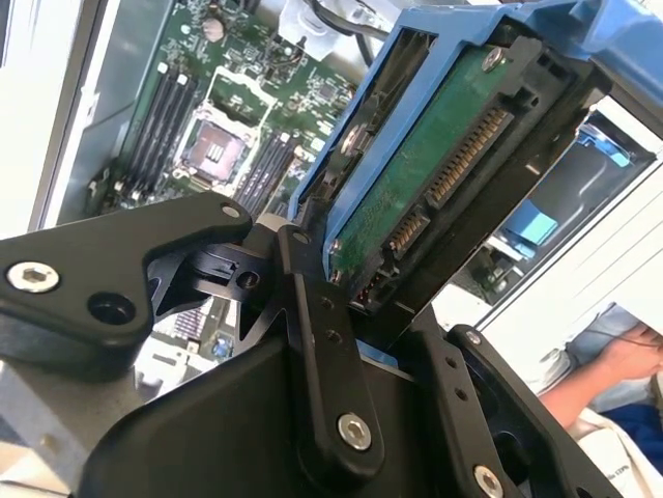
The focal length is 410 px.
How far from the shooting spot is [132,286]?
72 millimetres

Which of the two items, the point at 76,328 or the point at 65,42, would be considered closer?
the point at 76,328

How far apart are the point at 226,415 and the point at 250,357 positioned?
0.015m

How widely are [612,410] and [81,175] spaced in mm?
1228

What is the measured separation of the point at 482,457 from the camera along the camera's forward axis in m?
0.075

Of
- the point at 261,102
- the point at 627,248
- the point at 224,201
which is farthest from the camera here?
the point at 627,248

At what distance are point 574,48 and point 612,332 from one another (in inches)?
43.63

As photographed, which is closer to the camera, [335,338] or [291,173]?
[335,338]

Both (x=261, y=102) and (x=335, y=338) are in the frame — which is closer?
(x=335, y=338)

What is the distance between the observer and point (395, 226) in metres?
0.102

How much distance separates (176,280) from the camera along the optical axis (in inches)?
4.09

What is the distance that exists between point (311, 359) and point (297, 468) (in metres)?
0.018

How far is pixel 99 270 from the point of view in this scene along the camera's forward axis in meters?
0.071

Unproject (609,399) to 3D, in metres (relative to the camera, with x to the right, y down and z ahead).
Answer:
(0.691, 0.377, 1.001)

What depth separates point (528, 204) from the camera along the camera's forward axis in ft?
1.229

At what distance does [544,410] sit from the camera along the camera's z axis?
0.101 meters

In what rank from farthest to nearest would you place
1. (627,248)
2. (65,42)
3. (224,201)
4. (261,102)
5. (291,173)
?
(627,248), (291,173), (261,102), (65,42), (224,201)

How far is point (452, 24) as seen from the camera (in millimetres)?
109

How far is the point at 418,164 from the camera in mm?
103

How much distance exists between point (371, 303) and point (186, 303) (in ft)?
0.154

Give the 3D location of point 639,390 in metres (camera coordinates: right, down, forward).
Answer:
(0.777, 0.359, 1.017)

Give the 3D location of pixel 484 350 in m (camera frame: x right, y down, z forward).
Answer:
(0.044, 0.029, 0.117)
